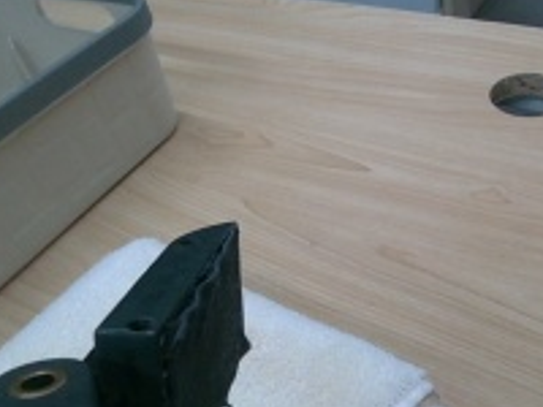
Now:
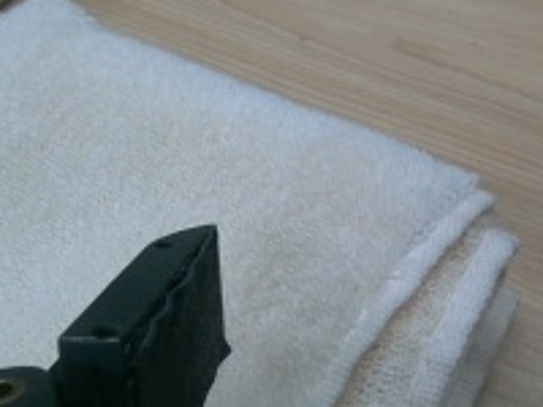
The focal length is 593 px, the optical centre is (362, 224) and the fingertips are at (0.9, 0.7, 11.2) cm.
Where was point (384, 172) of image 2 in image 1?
[364, 373]
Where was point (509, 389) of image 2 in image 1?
out of view
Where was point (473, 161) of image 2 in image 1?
[433, 343]
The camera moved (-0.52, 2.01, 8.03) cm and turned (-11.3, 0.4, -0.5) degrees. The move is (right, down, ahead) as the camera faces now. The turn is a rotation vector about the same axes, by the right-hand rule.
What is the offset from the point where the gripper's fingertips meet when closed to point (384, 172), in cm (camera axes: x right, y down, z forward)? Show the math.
Match in image 1: (364, 373)
Lens distortion: small
Without the rotation = (364, 373) rotated by (11.3, -0.4, 0.5) degrees = (359, 253)
Parallax in y = 253 - 172 = 81 px
Pixels from centre = 253 - 224 = 29 px
Depth = (focal length * move down - pixels from centre * move ahead) / parallax = (593 * 2.01 - 29 * 8.03) / 81 = (1191.93 - 232.87) / 81 = 959.06 / 81 = 11.8 cm
Right of the camera = (x - centre x) * depth / focal length = (384 - 362) * 11.8 / 593 = 0.4 cm
Down from the camera = (y - centre y) * depth / focal length = (172 - 224) * 11.8 / 593 = -1.0 cm
Offset = (right, down, depth) - fingertips = (0.4, -1.0, 11.8) - (0.9, 0.7, 11.2) = (-0.5, -1.7, 0.6) cm
Between the fingers? maybe
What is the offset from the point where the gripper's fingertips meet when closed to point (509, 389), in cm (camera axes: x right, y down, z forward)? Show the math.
Match in image 1: out of view, so can't triangulate
Estimated depth ~ 14.3 cm
Right of the camera = (x - centre x) * depth / focal length = (509 - 362) * 14.3 / 593 = 3.5 cm
Down from the camera = (y - centre y) * depth / focal length = (389 - 224) * 14.3 / 593 = 4.0 cm
Offset = (right, down, depth) - fingertips = (3.5, 4.0, 14.3) - (0.9, 0.7, 11.2) = (2.6, 3.3, 3.1) cm
Between the fingers? no
